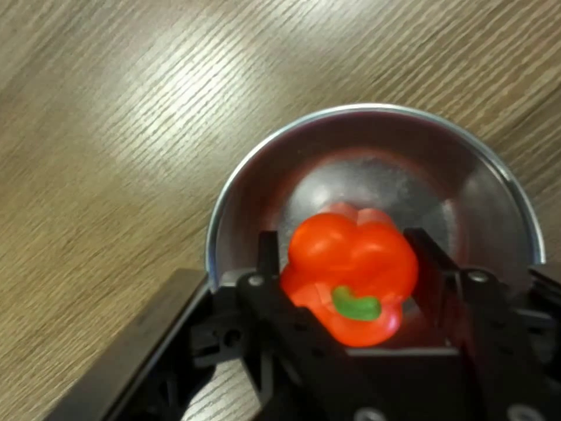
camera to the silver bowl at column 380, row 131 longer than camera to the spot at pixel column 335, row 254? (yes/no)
yes
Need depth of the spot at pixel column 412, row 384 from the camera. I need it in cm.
8.8
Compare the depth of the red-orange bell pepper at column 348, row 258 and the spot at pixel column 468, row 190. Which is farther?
spot at pixel column 468, row 190
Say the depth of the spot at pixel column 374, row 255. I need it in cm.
14.2
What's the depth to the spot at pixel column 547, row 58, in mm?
183
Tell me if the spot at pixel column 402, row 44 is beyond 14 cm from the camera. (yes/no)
yes
